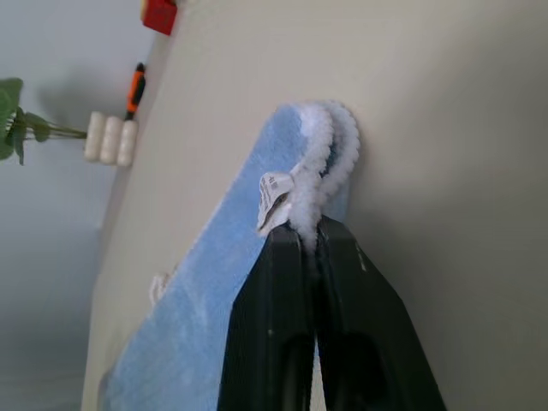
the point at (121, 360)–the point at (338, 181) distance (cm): 34
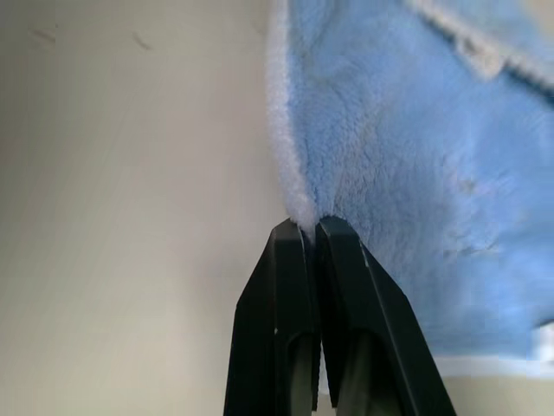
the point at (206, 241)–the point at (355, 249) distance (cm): 7
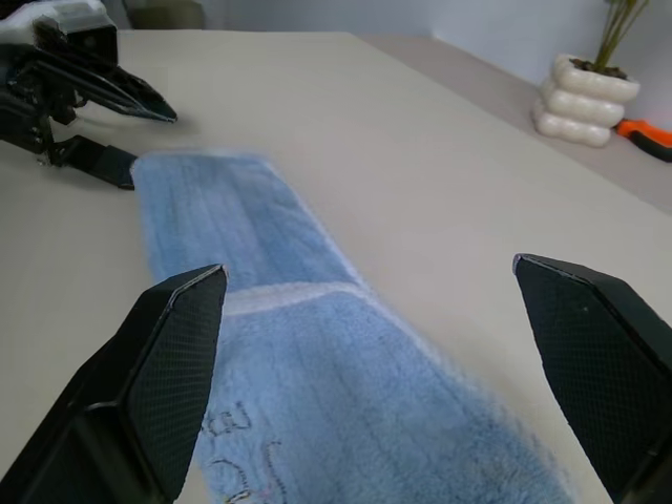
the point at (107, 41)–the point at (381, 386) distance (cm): 29
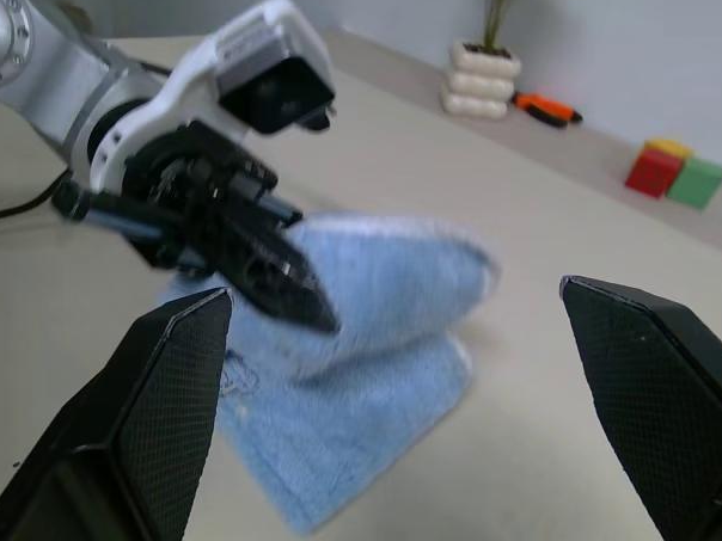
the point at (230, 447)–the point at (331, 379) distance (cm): 6
